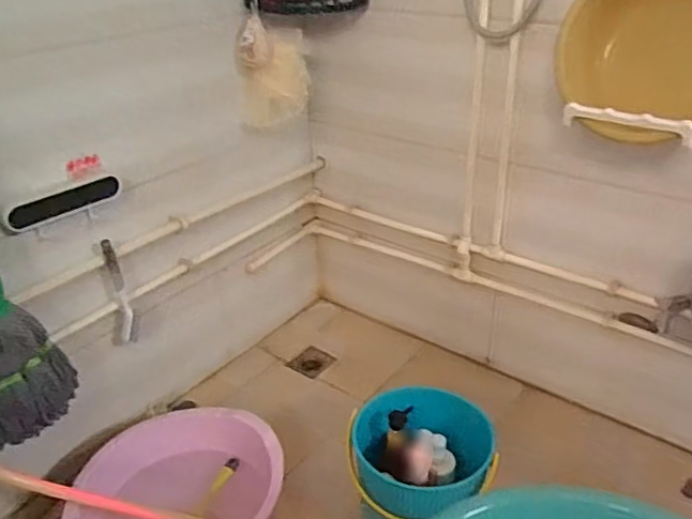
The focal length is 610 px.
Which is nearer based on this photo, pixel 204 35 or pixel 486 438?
pixel 486 438

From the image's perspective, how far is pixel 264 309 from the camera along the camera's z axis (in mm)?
1678

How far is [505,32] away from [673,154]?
40.2 centimetres

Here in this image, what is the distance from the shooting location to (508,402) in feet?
5.044

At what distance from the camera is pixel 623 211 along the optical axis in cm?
126.0

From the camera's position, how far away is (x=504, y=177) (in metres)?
1.367

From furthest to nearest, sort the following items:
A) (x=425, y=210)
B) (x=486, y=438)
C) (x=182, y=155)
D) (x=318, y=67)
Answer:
(x=425, y=210) → (x=318, y=67) → (x=182, y=155) → (x=486, y=438)

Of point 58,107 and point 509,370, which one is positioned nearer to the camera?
point 58,107

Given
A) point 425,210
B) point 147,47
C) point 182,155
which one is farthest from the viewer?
point 425,210

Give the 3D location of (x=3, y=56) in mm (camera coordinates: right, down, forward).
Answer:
(-571, -339, 1011)

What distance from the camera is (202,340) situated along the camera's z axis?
153.9 centimetres

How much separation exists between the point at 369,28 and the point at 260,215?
0.547 metres

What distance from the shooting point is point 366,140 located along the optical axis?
1.666 m

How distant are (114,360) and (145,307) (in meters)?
0.131

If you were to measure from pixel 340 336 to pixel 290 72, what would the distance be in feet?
2.511

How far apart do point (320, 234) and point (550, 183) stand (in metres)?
0.731

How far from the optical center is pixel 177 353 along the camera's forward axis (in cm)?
148.3

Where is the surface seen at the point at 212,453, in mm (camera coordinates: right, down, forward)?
(-296, 431, 1345)

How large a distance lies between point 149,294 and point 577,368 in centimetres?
103.1

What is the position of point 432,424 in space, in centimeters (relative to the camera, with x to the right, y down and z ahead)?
(16.7, 32.0, 117.3)

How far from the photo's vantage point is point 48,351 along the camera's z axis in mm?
1089

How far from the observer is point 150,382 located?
1.445 metres

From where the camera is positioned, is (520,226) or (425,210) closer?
(520,226)
